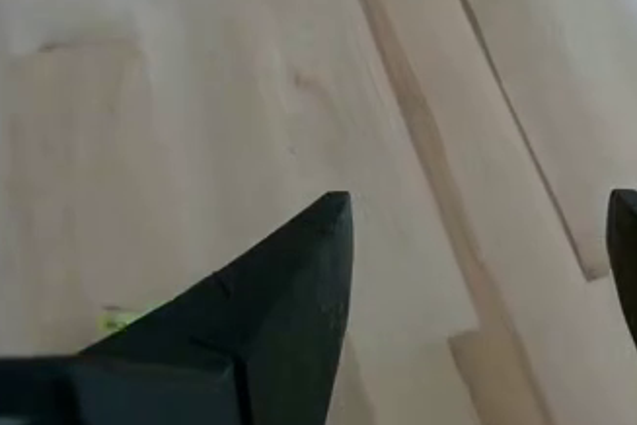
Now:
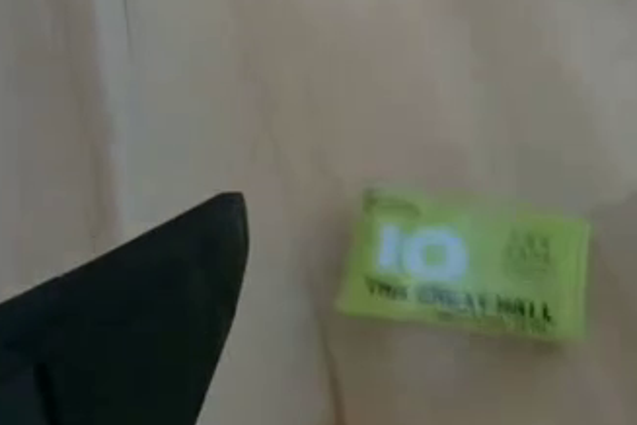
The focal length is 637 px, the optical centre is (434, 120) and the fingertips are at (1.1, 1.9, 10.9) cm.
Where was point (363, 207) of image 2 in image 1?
[101, 328]
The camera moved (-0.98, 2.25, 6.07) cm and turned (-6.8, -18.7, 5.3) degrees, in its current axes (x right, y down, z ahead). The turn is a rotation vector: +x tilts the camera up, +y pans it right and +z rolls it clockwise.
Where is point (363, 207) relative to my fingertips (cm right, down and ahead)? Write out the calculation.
Same point in image 1: (101, 328)
Lens distortion: too large to triangulate
Depth by eye ~ 14.5 cm
Right of the camera = (x - centre x) * depth / focal length = (363 - 434) * 14.5 / 637 = -1.6 cm
Down from the camera = (y - centre y) * depth / focal length = (207 - 120) * 14.5 / 637 = 2.0 cm
From the fingertips = (right, down, depth) - fingertips = (-1.6, 2.0, 14.5) - (1.1, 1.9, 10.9) = (-2.7, 0.1, 3.6) cm
Is that point where the fingertips would close? no
